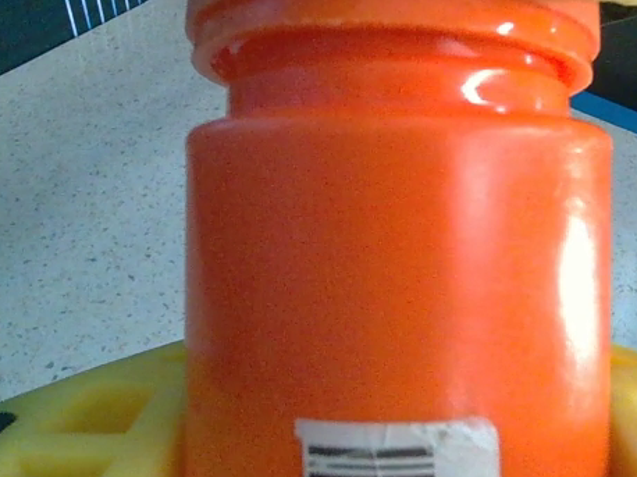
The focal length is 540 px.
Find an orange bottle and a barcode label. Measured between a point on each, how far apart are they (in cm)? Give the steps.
Orange bottle: pixel (398, 188), depth ~ 4.9 cm
Barcode label: pixel (448, 459), depth ~ 4.9 cm
Gap across the image ~ 2.5 cm
Depth gap = 4.9 - 4.9 = 0.0 cm
Total distance = sqrt(gap across the image**2 + depth gap**2) = sqrt(2.5**2 + 0.0**2) = 2.5 cm
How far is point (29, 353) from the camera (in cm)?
33.0
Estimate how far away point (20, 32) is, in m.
0.505
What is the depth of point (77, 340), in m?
0.341
